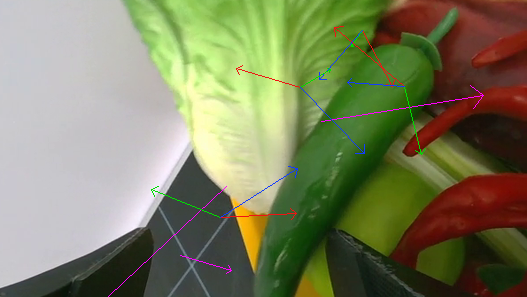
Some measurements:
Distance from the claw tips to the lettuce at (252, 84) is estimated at 7 centimetres.
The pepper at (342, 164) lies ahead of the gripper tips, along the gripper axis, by 1 centimetre.
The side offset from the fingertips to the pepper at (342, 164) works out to 4 centimetres to the right.
